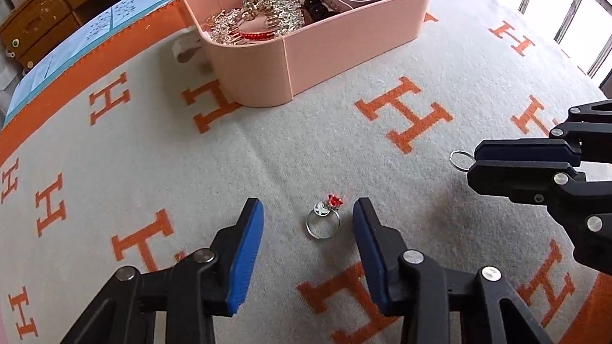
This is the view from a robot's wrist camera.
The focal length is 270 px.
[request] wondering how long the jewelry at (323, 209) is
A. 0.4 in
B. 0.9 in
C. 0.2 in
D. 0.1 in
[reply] B
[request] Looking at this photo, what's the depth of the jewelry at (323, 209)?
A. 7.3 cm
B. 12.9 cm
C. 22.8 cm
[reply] B
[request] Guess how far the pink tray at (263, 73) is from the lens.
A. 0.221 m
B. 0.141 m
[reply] B
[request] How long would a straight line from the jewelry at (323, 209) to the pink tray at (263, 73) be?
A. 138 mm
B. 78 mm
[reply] B
